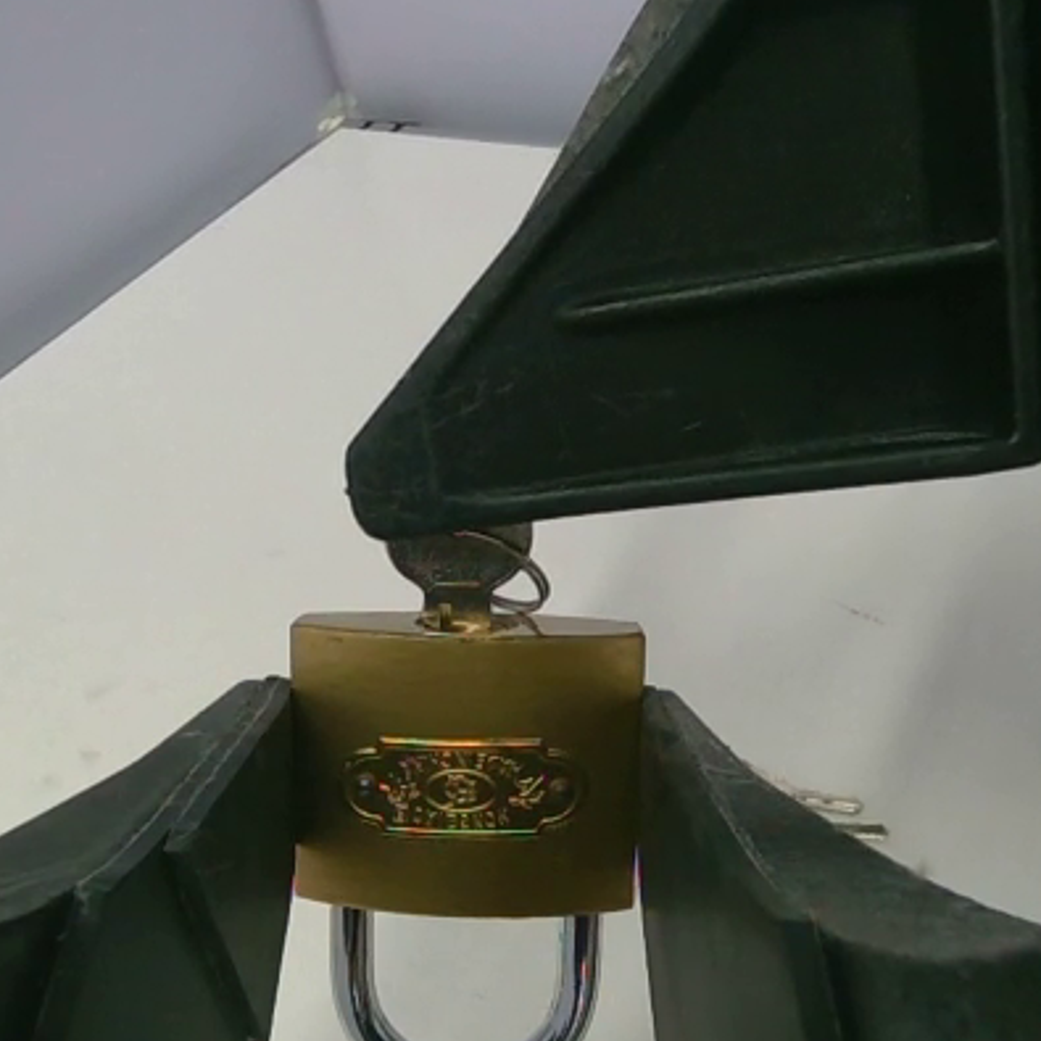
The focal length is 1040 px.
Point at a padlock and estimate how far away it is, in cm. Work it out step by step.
Location: (467, 791)
Endpoints: (304, 814), (636, 814)
Apparent size = 636 - 304 = 332 px
Physical size ≈ 4.4 cm
Depth = focal length * physical size / apparent size = 1040 * 4.4 / 332 = 13.8 cm
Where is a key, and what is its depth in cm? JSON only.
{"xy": [473, 578], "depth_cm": 14.0}
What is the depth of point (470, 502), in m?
0.131
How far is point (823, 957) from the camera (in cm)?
6.4
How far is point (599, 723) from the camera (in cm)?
13.6
